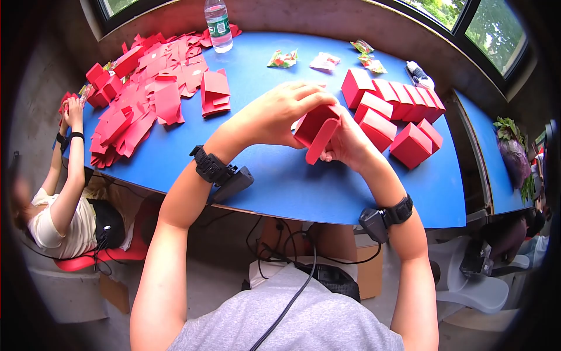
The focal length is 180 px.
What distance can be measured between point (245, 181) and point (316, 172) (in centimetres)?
13.1

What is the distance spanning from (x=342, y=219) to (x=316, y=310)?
0.535 feet

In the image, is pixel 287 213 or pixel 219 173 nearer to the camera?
pixel 219 173

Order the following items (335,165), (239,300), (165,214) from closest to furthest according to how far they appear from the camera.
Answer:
(239,300), (165,214), (335,165)

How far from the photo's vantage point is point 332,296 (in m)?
0.234

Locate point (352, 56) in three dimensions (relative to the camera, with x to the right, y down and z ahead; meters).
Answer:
(0.216, -0.343, 0.458)

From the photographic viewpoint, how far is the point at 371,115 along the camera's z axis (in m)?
0.290

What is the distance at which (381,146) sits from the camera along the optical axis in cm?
28.3

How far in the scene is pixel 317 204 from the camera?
0.305 m

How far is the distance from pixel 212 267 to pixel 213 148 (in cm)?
105.4

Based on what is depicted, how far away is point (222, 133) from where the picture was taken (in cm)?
23.6

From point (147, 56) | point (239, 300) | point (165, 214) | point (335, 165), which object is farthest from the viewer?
point (147, 56)

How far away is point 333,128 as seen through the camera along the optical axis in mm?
205

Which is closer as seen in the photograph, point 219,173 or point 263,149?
point 219,173

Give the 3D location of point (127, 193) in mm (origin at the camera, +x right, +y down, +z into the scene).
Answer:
(-696, 118, 578)

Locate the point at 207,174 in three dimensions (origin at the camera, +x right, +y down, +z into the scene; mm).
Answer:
(-104, 11, 235)

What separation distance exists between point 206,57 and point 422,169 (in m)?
0.675

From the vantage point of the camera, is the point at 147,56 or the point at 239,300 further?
the point at 147,56

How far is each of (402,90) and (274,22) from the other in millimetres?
494

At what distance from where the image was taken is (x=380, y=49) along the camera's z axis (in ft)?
1.625

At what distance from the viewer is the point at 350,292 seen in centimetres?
35.3

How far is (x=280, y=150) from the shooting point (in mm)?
340

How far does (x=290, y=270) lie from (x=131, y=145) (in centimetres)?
51.1
